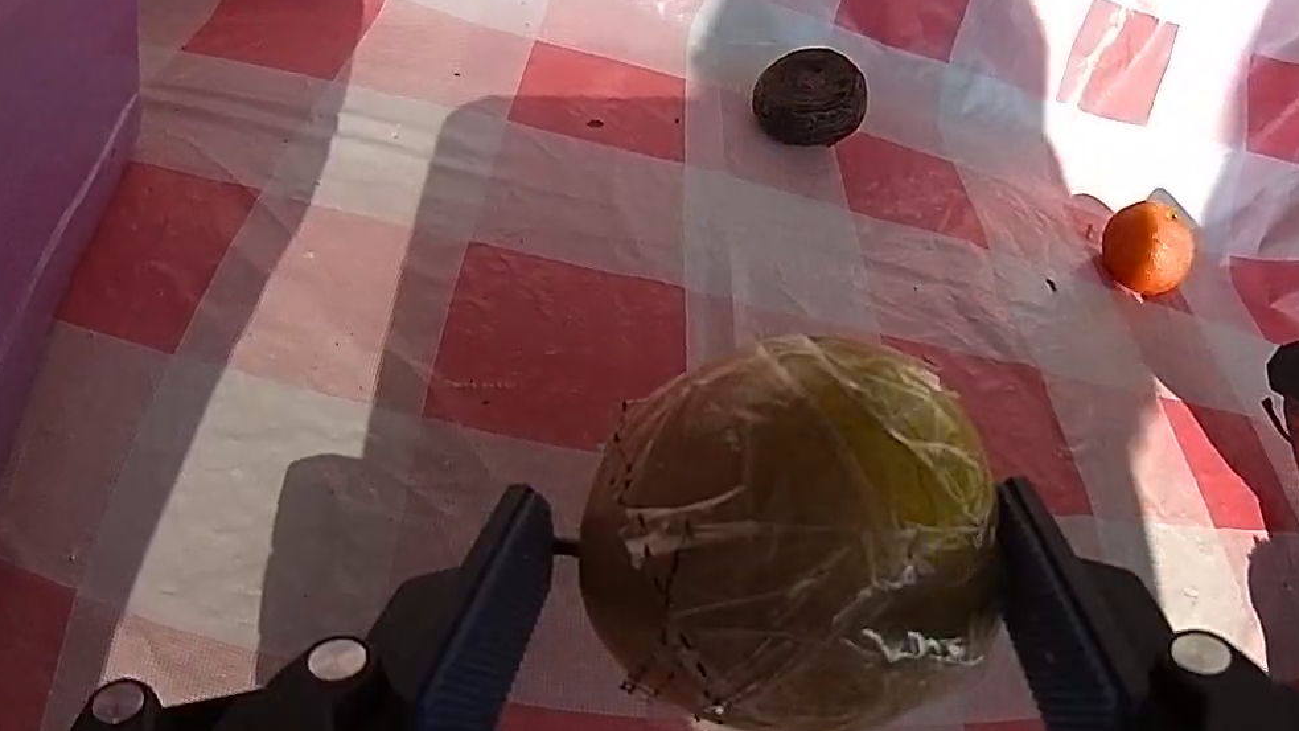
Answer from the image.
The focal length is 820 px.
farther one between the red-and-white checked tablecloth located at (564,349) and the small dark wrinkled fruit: small dark wrinkled fruit
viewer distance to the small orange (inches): 12
